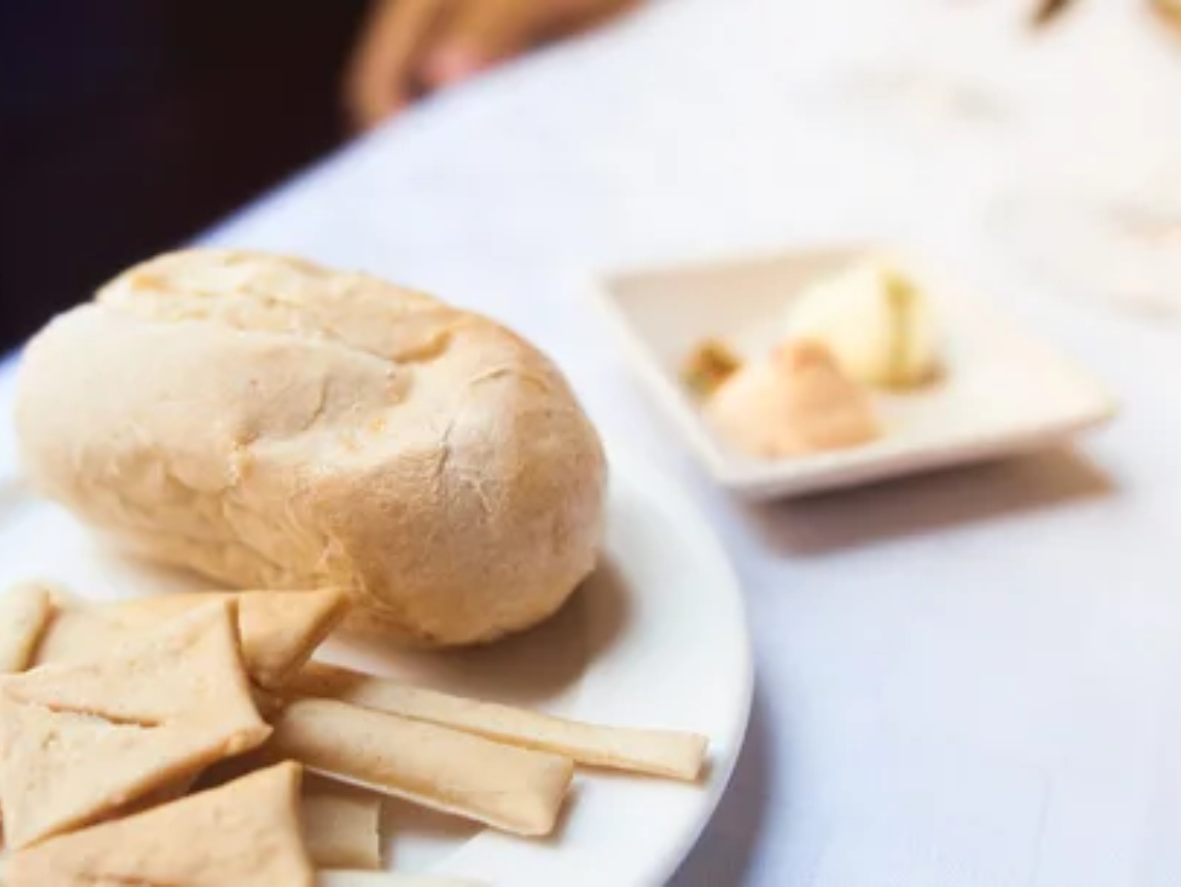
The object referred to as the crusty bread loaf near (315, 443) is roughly 0.10 m long.
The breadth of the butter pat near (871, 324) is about 0.03 m.
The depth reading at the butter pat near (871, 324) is 0.46 m.
